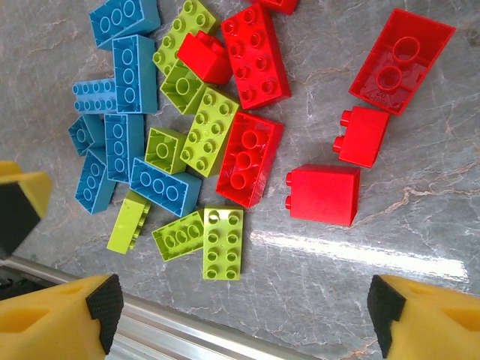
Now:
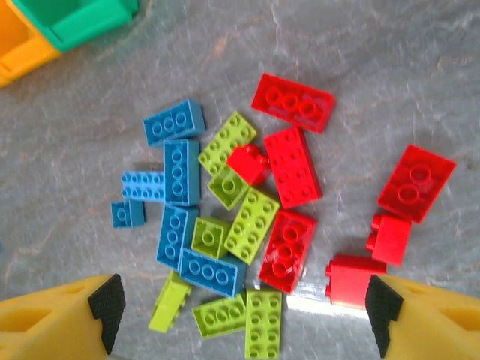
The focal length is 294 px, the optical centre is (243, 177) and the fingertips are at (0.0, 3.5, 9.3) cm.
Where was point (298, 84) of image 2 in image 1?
out of view
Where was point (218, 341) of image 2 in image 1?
[181, 264]
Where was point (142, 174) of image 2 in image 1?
[93, 82]
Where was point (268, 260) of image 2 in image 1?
[226, 172]
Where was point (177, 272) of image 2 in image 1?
[129, 187]
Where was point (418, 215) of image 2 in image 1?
[398, 105]
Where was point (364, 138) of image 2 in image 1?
[342, 16]
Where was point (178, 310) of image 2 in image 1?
[137, 231]
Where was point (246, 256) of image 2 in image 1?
[202, 168]
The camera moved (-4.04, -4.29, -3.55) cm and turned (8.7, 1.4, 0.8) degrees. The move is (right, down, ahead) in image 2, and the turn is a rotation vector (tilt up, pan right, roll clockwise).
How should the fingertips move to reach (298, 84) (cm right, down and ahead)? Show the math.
Same point in image 1: out of view, so can't triangulate
Depth by eye ≈ 23.6 cm
Right of the camera = (x - centre x) × depth / focal length = (298 - 243) × 23.6 / 294 = 4.4 cm
Down from the camera = (y - centre y) × depth / focal length = (84 - 177) × 23.6 / 294 = -7.5 cm
Offset = (right, down, depth) - fingertips = (4.4, -7.5, 23.6) - (0.0, 3.5, 9.3) = (4.4, -11.0, 14.3) cm
Between the fingers? no
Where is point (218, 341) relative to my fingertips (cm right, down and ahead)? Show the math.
Same point in image 1: (181, 264)
Lens distortion: small
Corrected for the turn = (181, 264) rotated by (-8.7, -1.4, -0.8) degrees = (171, 317)
Parallax in x = 171 - 218 = -47 px
Pixels from centre = 171 - 243 = -72 px
Depth = (focal length × move right - pixels from centre × move ahead) / parallax = (294 × (-4.04) - (-72) × (-3.55)) / (-47) = (-1187.76 - 255.6) / (-47) = -1443.36 / (-47) = 30.7 cm
Right of the camera ≈ -2.6 cm
Down from the camera ≈ 17.3 cm
Offset = (right, down, depth) - fingertips = (-2.6, 17.3, 30.7) - (0.0, 3.5, 9.3) = (-2.6, 13.8, 21.4) cm
Between the fingers? no
